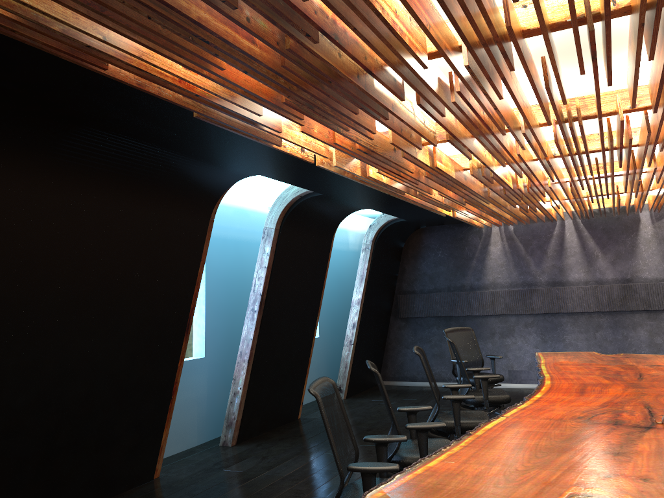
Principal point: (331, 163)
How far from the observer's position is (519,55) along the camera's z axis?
9.68 ft

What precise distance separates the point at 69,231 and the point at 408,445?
321 cm

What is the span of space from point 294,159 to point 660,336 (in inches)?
302

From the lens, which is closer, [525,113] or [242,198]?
[525,113]

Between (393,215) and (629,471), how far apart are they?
669cm

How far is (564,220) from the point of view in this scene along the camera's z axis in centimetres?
1025

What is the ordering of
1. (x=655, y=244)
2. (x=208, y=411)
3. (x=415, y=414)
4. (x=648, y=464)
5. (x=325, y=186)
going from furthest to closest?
(x=655, y=244) → (x=208, y=411) → (x=325, y=186) → (x=415, y=414) → (x=648, y=464)

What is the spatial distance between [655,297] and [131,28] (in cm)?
995

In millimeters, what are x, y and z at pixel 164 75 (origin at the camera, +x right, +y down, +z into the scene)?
(-892, -469, 3028)

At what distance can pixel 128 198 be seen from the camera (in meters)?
5.11

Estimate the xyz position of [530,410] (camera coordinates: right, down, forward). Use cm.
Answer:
(153, 191, 441)

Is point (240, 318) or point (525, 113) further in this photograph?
point (240, 318)

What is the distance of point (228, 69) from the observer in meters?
3.09

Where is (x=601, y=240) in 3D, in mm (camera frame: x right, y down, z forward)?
(4801, 1364, 10134)

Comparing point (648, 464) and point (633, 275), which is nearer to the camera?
point (648, 464)

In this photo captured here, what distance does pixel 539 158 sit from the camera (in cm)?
529

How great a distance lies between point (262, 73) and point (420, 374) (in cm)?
953

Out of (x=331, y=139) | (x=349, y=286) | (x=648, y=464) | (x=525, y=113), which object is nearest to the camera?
(x=648, y=464)

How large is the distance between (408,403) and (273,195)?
4.10 meters

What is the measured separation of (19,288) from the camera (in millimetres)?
4288

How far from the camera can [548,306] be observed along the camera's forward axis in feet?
33.8

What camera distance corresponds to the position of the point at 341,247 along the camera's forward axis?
11901 mm

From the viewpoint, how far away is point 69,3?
7.42ft
